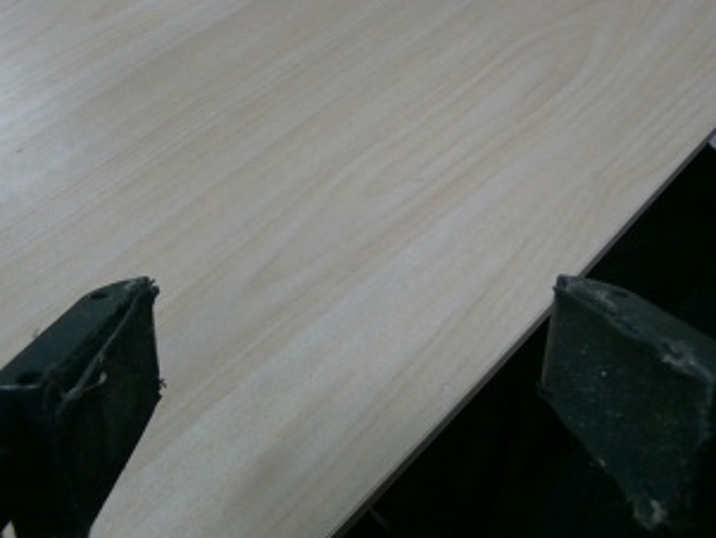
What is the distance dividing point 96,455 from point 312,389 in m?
0.081

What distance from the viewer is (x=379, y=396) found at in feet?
0.473

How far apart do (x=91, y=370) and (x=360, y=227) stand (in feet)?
0.382

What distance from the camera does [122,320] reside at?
7.5 cm

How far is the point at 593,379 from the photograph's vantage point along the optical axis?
0.087 m

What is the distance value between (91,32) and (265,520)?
0.764ft

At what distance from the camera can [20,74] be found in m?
0.221

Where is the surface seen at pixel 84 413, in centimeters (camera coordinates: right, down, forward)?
(-3.6, 1.9, 6.4)

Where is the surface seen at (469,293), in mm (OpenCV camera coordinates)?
(33, 8, 160)

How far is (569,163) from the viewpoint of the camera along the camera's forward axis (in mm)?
186

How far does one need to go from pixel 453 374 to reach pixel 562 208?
7.0 centimetres

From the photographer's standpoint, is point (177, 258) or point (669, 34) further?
point (669, 34)

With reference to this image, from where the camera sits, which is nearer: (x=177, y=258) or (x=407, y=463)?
(x=407, y=463)

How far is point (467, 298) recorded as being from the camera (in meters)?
0.160

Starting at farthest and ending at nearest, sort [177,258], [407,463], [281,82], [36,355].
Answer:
[281,82]
[177,258]
[407,463]
[36,355]

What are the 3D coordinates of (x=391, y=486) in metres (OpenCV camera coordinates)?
(0.009, 0.059, 0.140)

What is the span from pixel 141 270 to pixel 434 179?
10.5cm

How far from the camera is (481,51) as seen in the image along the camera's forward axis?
8.61 inches

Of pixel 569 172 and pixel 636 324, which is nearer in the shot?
pixel 636 324

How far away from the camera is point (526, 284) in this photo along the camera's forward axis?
162 mm

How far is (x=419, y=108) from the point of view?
20.2 cm

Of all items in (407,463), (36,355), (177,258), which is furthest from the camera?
(177,258)

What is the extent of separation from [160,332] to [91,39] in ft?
0.541
